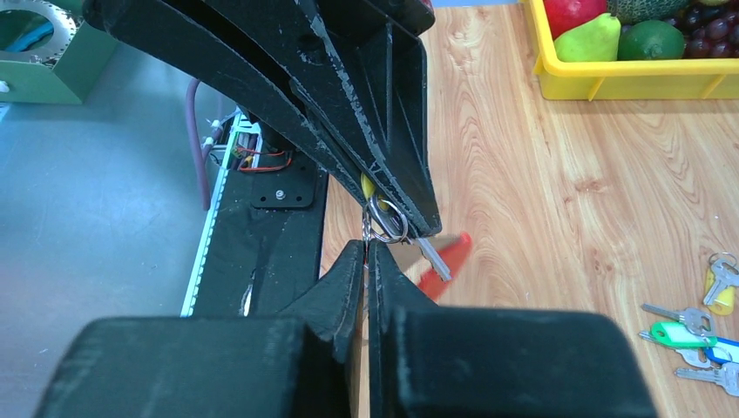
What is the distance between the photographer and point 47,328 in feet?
1.198

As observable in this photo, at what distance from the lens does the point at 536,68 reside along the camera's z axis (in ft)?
1.514

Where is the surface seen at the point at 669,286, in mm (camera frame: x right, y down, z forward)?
(281, 73, 342)

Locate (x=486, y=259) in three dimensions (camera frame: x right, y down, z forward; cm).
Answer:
(11.9, 5.2, 36.8)

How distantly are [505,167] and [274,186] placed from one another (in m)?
0.259

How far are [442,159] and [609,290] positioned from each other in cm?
21.0

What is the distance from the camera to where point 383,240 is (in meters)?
0.146

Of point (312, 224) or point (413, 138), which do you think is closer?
point (413, 138)

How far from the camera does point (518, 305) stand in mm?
345

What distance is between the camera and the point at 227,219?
1.334 feet

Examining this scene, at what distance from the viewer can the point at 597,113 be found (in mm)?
445

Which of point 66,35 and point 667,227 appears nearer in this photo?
point 667,227

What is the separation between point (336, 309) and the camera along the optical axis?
0.082m

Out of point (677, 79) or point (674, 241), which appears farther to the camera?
point (677, 79)

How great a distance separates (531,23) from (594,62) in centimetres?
15.4

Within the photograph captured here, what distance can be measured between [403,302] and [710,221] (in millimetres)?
438

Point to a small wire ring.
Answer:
(384, 219)

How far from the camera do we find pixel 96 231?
41.4 centimetres
